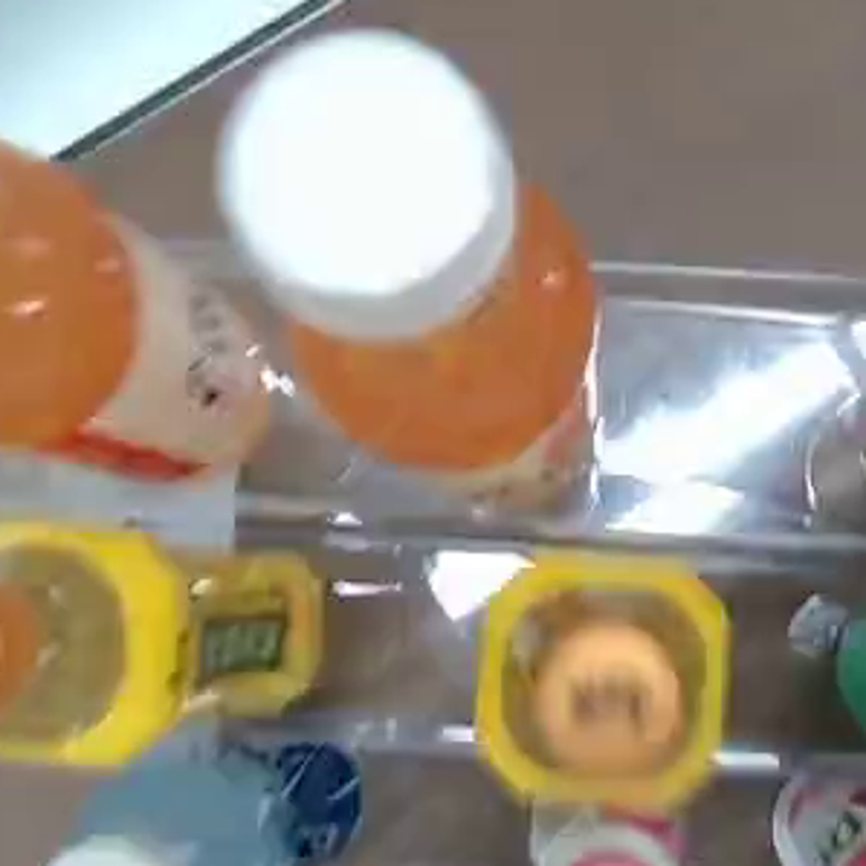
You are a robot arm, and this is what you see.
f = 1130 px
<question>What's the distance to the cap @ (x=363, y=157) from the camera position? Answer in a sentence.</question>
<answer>From the viewpoint of this photo, the cap @ (x=363, y=157) is 15.0 centimeters away.</answer>
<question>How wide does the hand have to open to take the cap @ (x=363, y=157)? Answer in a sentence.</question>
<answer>The width of the cap @ (x=363, y=157) is 3.8 centimeters.</answer>
